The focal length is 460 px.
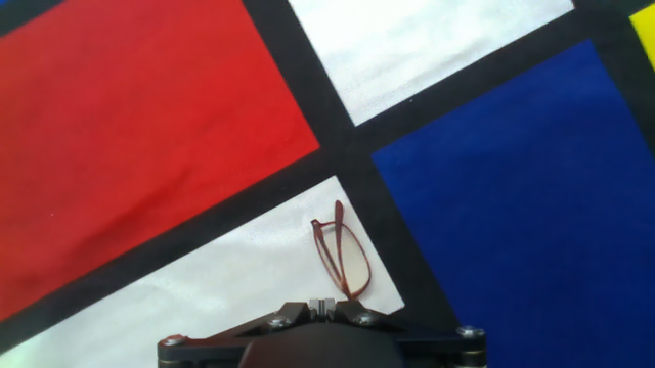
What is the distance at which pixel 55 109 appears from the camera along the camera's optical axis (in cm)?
31.2

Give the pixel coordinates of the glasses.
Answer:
(342,258)

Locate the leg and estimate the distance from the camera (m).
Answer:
(338,219), 0.303 m

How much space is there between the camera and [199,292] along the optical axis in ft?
1.01

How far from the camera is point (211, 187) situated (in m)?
0.31

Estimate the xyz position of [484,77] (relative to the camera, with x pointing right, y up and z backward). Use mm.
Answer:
(100, 67, -301)

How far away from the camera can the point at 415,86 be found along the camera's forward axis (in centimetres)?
30.2

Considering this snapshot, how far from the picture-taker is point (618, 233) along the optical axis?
29.7cm

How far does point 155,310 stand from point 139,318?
12 millimetres

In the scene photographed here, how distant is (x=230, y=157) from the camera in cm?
30.7

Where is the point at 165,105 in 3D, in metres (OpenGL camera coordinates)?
(-0.110, 0.049, -0.309)

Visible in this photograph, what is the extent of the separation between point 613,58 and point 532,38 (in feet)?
0.17

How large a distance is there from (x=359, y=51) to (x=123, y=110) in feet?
0.53

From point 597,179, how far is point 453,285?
114mm

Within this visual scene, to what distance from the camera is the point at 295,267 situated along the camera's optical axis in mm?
306

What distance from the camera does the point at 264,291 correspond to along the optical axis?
1.007 feet
